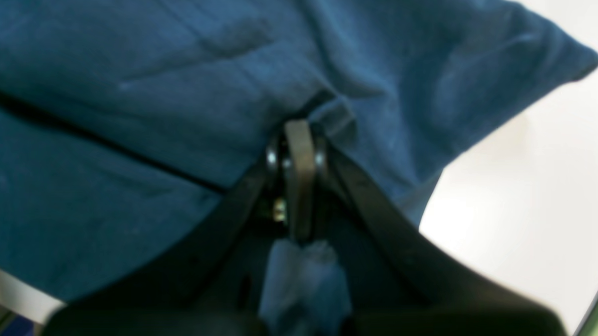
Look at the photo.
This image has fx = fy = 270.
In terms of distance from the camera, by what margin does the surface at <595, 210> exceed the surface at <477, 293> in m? 0.103 metres
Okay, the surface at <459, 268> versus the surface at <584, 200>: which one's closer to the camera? the surface at <459, 268>
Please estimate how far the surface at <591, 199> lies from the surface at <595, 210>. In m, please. 0.008 metres
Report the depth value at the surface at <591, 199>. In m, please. 0.149 metres
